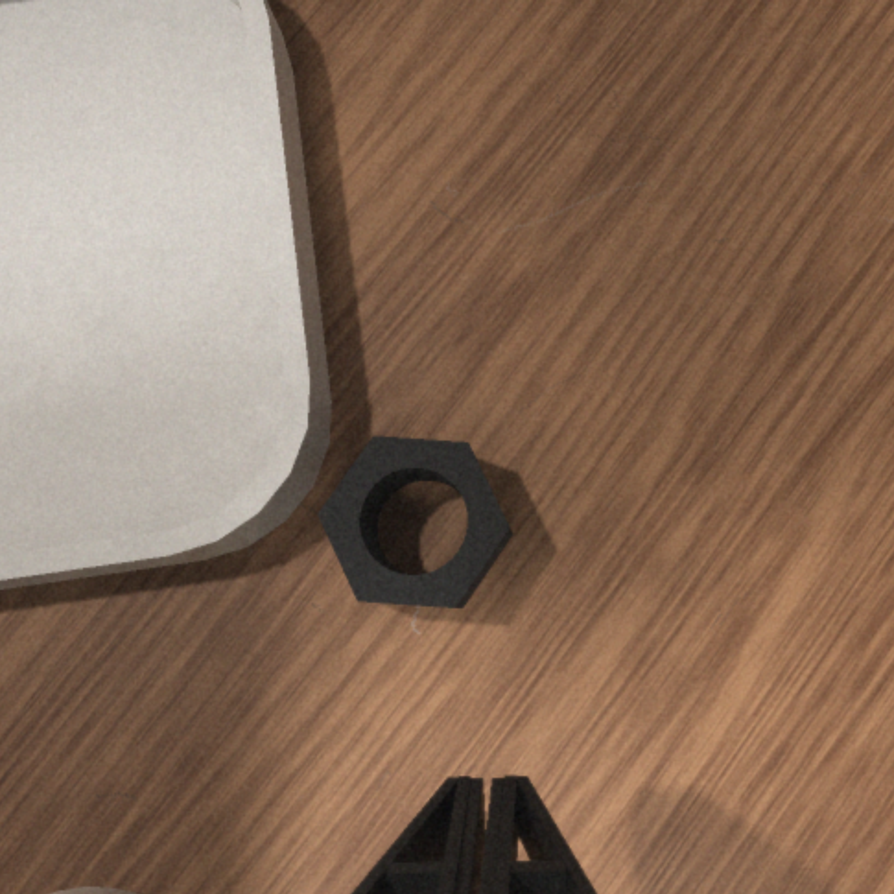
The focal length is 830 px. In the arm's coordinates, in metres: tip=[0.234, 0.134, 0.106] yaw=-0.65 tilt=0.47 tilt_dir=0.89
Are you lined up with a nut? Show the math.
Nut: pixel (365, 507)
Where the gripper would land: (507, 739)
Gap right in the image ≈ -0.027 m
Gap up in the image ≈ 0.046 m
Image right, in the arm's axes = (cos(yaw), sin(yaw)) = (cos(-0.65), sin(-0.65)) = (0.796, -0.605)
Image up, in the arm's axes = (-sin(yaw), cos(yaw)) = (0.605, 0.796)
Move = gap right × image right + gap up × image up = -0.027 × (0.796, -0.605) + 0.046 × (0.605, 0.796) = (0.006, 0.053) m
Goal = tip + move = (0.234, 0.134) + (0.006, 0.053) = (0.240, 0.187) m
Distance to move = √(0.006² + 0.053²) = 0.053 m
Lined up (within 0.02 m)? 0.053 ≥ 0.02, so no
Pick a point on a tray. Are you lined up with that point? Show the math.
Tray: pixel (96, 290)
Where the gripper would land: (507, 739)
Gap right in the image ≈ -0.088 m
Gap up in the image ≈ 0.095 m
Image right, in the arm's axes = (cos(yaw), sin(yaw)) = (cos(-0.65), sin(-0.65)) = (0.796, -0.605)
Image up, in the arm's axes = (-sin(yaw), cos(yaw)) = (0.605, 0.796)
Move = gap right × image right + gap up × image up = -0.088 × (0.796, -0.605) + 0.095 × (0.605, 0.796) = (-0.013, 0.129) m
Goal = tip + move = (0.234, 0.134) + (-0.013, 0.129) = (0.221, 0.263) m
Distance to move = √((-0.013)² + 0.129²) = 0.130 m
Lined up (within 0.02 m)? 0.130 ≥ 0.02, so no
